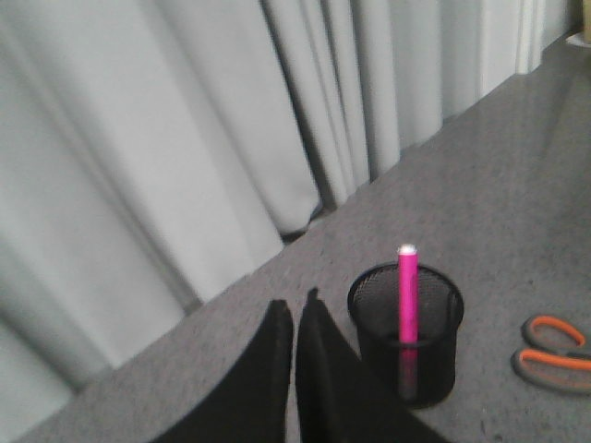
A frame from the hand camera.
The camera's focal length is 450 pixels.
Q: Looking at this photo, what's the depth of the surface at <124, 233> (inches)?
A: roughly 17.5 in
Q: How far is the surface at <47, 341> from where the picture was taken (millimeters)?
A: roughly 441 mm
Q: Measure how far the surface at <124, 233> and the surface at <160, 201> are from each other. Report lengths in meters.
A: roughly 0.046 m
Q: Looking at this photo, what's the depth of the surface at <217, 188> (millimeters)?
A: roughly 467 mm
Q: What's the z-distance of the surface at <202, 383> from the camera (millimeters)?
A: roughly 447 mm
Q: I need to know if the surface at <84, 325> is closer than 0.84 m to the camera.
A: yep
